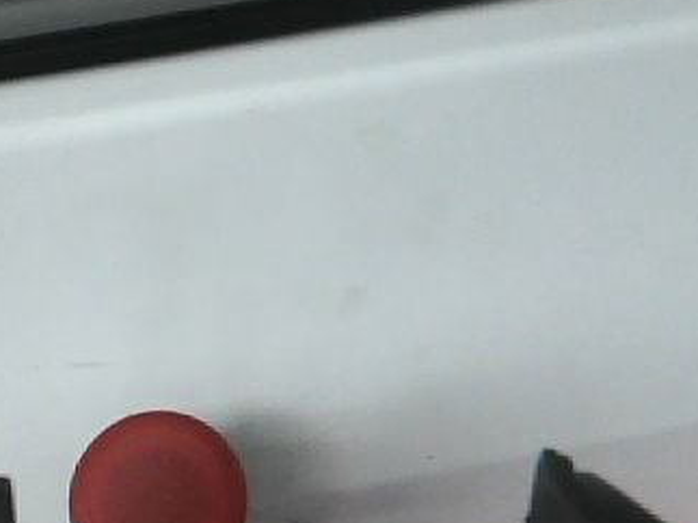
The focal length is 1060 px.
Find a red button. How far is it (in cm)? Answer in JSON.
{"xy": [160, 498], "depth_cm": 22.5}
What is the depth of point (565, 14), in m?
0.34
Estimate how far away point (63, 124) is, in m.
0.33
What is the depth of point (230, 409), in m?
0.30
